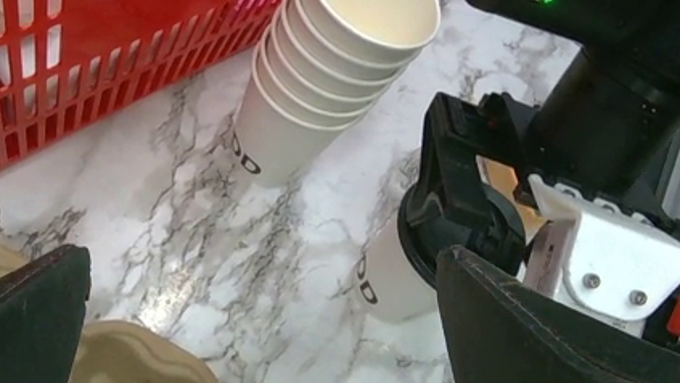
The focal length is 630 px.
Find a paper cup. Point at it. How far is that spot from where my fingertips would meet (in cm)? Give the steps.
Where the fingertips would meet: at (260, 261), depth ≈ 14.9 cm
Paper cup: at (388, 287), depth ≈ 45.1 cm
Ahead = object depth - fingertip depth = 45.1 - 14.9 = 30.2 cm
Right of the fingertips ≈ 7.9 cm
Down from the fingertips ≈ 5.7 cm
Straight-line distance = √(ahead² + right² + down²) = √(30.2² + 7.9² + 5.7²) = 31.7 cm
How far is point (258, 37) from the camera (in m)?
0.56
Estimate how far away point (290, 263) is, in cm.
48.7
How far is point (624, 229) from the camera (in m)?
0.23
